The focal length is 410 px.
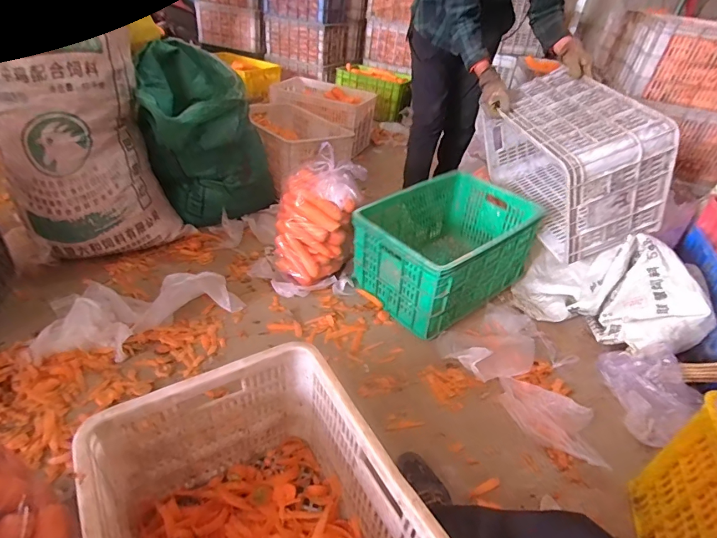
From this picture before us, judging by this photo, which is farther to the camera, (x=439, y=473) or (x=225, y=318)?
(x=225, y=318)

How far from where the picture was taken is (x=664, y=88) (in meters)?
1.51

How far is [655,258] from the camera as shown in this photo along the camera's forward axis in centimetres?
103.9

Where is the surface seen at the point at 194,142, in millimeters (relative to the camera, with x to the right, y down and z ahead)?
(-485, -375, 1211)

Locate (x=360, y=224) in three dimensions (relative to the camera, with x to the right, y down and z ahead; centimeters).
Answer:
(0.5, -12.4, 114.3)

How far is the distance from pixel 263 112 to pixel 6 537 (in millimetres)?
1725

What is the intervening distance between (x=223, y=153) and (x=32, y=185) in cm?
50.8

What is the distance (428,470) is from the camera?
787 millimetres

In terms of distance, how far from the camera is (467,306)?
1199mm

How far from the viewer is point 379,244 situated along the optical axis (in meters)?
1.11

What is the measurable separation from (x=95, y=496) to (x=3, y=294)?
2.819 feet

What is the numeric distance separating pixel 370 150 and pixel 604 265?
4.773 ft

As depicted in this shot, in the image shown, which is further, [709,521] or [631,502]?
[631,502]

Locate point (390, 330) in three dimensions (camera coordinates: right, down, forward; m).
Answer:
(0.088, 0.173, 1.143)

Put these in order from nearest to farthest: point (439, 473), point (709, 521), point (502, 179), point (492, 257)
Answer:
point (709, 521) → point (439, 473) → point (492, 257) → point (502, 179)

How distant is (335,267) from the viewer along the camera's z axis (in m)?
1.25

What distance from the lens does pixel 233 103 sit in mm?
1275

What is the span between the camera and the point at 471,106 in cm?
157.9

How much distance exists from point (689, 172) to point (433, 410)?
1.46 meters

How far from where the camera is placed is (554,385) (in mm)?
1044

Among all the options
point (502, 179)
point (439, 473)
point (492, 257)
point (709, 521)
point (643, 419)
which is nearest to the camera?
point (709, 521)

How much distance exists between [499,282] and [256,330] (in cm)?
72.7

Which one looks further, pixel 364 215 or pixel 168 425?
pixel 364 215
